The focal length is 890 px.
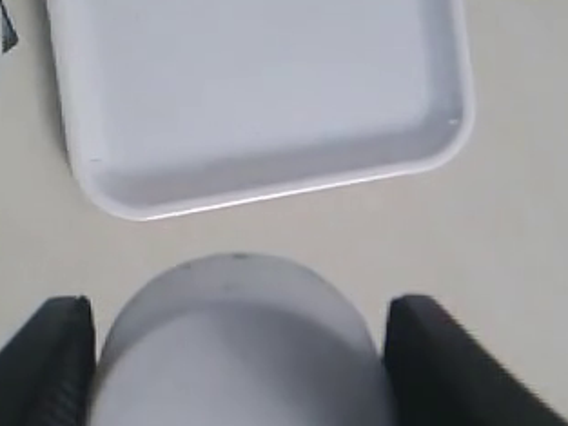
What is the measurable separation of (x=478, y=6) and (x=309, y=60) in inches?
3.70

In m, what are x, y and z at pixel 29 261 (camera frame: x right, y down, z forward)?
(-0.108, 0.021, 0.379)

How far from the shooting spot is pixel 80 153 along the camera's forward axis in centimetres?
37.8

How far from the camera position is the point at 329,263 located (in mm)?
425

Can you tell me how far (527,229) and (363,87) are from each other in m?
0.112

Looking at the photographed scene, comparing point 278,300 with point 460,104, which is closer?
point 278,300

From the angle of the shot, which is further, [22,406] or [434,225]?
[434,225]

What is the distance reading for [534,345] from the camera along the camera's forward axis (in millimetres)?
464

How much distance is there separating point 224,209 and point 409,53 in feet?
0.386

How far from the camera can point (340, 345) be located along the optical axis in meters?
0.105

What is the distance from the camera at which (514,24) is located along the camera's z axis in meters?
0.448

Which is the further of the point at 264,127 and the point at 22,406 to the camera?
the point at 264,127

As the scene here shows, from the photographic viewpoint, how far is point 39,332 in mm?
104

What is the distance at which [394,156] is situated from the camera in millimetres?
425

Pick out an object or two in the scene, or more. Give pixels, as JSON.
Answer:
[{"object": "white bottle cap", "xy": [238, 414]}]

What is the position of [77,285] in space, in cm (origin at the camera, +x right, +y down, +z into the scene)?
(-8.9, 3.1, 38.7)

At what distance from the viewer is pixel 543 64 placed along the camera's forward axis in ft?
1.494
